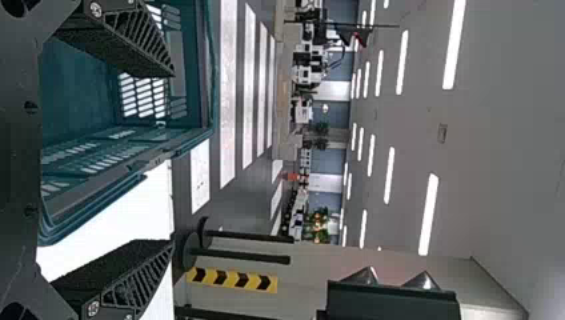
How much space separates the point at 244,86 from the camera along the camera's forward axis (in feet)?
12.824

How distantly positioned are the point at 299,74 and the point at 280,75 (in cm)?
216.5

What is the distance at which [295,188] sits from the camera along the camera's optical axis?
1301.6 cm

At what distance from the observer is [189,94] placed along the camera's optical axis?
411 millimetres

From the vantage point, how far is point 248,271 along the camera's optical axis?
2.557 metres

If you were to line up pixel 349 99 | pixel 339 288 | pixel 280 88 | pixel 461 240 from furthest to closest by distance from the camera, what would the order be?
pixel 349 99, pixel 280 88, pixel 461 240, pixel 339 288

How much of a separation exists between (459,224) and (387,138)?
12.767 feet

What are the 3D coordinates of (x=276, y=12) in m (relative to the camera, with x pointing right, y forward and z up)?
(-0.123, 5.733, 2.912)

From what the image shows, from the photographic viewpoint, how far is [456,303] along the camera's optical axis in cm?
155.7

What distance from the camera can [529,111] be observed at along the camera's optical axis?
227.3 centimetres

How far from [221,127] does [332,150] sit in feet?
32.051

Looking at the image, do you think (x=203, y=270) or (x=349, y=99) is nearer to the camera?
(x=203, y=270)

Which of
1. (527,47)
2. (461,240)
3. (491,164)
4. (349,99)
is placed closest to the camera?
(527,47)

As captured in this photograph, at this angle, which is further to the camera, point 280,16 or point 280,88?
point 280,88

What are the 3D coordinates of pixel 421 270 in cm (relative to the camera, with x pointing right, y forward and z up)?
(129.9, 268.3, -104.1)

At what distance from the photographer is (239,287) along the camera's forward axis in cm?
238.9

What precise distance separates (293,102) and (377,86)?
2.494 m

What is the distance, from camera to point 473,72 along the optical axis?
10.344 ft

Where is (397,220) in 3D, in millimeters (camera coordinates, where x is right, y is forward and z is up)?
(2198, 5507, -1185)

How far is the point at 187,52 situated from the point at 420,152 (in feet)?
15.704

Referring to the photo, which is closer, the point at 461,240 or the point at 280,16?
the point at 461,240

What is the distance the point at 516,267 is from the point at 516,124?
3.835 feet

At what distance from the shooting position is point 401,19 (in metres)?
6.153
